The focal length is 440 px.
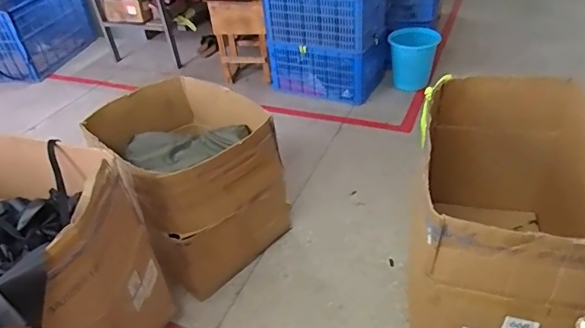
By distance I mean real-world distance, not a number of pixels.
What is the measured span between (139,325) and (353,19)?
160.4 centimetres

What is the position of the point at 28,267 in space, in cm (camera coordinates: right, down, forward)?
(-45.3, 17.7, 76.1)

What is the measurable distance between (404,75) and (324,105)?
0.46 meters

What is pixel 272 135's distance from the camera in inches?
56.27

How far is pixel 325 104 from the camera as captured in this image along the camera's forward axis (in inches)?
96.43

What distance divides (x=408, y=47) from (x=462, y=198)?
0.95m

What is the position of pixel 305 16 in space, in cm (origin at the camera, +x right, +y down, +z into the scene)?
(6.6, -73.3, 220.3)

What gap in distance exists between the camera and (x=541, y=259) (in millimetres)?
895

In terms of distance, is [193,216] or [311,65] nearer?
[193,216]

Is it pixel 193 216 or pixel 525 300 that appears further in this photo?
pixel 193 216

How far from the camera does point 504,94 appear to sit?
136.8 cm

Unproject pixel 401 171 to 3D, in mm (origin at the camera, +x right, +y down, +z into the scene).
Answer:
(452, 33, 1835)

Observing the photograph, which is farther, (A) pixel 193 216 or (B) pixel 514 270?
(A) pixel 193 216

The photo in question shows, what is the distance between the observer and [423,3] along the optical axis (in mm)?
2341

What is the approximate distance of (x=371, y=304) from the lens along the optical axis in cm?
143.0

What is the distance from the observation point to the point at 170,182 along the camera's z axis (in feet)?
4.09

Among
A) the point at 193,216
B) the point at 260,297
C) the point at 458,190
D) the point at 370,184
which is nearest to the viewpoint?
the point at 193,216

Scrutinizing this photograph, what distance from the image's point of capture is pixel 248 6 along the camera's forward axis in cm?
231.7

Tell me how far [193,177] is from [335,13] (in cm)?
124.1

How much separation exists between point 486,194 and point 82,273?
1.36m

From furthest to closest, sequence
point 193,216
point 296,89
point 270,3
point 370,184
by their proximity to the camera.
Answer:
1. point 296,89
2. point 270,3
3. point 370,184
4. point 193,216

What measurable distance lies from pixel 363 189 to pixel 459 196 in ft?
1.23

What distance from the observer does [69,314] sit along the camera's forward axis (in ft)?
2.81
